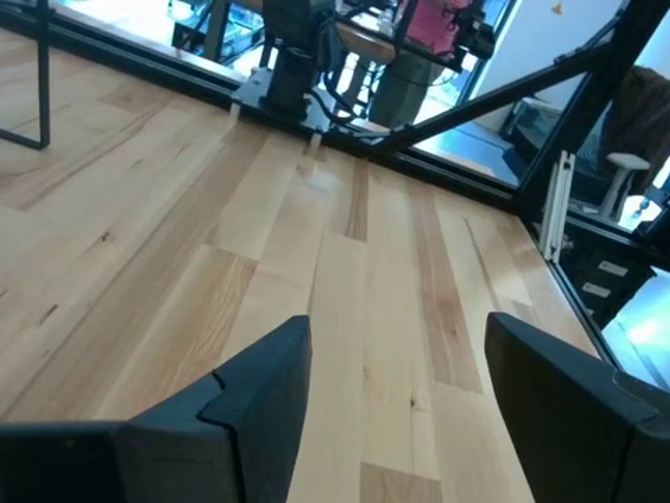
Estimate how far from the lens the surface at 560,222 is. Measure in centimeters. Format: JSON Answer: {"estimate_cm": 56.1}
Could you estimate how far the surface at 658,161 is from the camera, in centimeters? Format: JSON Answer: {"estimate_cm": 202.0}
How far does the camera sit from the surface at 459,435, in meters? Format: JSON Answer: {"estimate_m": 0.272}
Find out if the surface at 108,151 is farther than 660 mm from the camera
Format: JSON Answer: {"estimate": false}
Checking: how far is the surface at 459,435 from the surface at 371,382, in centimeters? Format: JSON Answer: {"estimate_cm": 6.2}
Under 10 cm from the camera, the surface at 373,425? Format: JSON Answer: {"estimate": false}
